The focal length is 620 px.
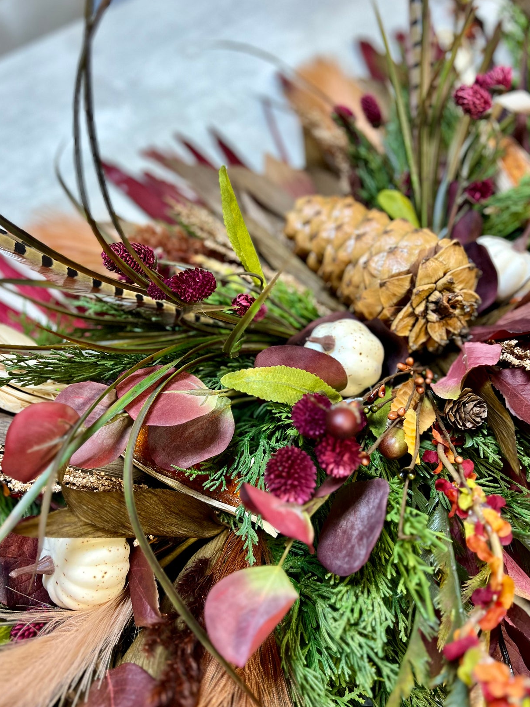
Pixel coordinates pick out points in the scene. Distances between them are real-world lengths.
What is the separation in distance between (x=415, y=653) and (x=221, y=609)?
116mm

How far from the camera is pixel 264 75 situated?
1057mm

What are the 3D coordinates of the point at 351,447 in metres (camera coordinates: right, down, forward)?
(0.05, 0.06, 0.37)

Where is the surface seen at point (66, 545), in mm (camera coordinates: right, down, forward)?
(-130, 126, 403)

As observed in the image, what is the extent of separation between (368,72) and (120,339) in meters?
0.75

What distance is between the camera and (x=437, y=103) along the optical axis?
0.58 m

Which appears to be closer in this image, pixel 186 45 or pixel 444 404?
pixel 444 404

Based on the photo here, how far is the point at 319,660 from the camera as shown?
0.41 meters

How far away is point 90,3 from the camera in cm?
29

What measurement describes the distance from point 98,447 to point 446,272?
28 centimetres

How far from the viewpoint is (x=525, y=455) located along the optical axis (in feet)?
1.47

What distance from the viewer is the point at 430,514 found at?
420 mm

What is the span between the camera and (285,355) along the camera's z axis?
1.39 feet

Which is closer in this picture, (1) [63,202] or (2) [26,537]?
(2) [26,537]

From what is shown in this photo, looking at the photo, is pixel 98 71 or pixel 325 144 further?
pixel 98 71

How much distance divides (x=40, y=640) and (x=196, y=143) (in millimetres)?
790

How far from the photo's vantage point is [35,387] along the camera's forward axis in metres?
0.47

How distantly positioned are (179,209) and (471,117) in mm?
285

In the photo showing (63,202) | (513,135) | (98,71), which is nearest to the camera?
(513,135)

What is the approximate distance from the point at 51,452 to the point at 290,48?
99 cm

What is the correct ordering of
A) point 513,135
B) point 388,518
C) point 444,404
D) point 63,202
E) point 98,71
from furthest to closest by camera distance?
point 98,71 → point 63,202 → point 513,135 → point 444,404 → point 388,518

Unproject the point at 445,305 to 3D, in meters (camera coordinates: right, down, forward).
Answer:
(0.13, -0.04, 0.46)

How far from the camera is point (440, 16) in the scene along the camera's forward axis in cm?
112
